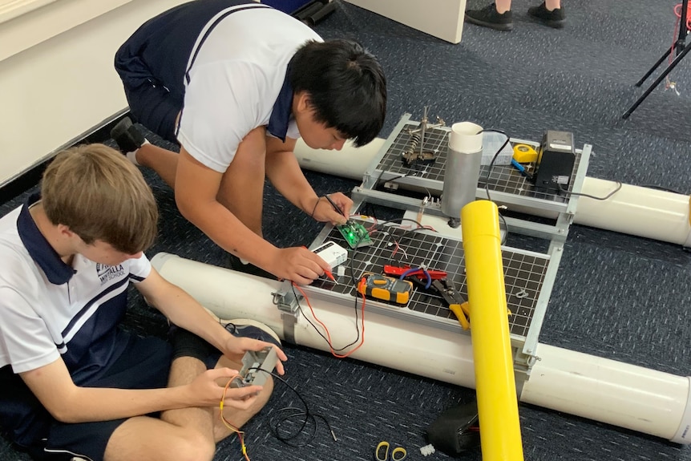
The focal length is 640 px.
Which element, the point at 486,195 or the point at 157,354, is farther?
the point at 486,195

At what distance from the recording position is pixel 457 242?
1.65m

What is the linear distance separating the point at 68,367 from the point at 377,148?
3.92 feet

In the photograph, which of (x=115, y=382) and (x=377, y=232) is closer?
(x=115, y=382)

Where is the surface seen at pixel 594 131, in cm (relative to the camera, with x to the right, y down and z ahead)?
(96, -38, 247)

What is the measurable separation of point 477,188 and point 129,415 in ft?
3.66

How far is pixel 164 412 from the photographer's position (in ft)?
4.29

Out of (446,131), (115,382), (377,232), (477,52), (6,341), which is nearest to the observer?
(6,341)

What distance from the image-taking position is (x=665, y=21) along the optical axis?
133 inches

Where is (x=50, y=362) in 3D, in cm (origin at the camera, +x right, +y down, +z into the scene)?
(-52, 23, 113)

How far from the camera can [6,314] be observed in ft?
3.50

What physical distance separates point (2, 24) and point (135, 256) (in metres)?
1.15

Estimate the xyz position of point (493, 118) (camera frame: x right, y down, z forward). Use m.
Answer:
(0.59, -0.45, 2.55)

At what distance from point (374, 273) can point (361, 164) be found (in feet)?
2.09

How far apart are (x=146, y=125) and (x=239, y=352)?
76 centimetres

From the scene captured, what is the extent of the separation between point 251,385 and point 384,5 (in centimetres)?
256

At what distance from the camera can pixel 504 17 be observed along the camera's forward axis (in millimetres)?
3303

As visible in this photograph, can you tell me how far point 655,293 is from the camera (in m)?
1.76

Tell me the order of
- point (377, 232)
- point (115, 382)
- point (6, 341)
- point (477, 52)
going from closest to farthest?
1. point (6, 341)
2. point (115, 382)
3. point (377, 232)
4. point (477, 52)

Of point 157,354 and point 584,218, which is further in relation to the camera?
point 584,218

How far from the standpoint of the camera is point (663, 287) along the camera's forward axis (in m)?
1.78

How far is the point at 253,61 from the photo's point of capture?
1369 mm

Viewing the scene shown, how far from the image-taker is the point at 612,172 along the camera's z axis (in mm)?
2248
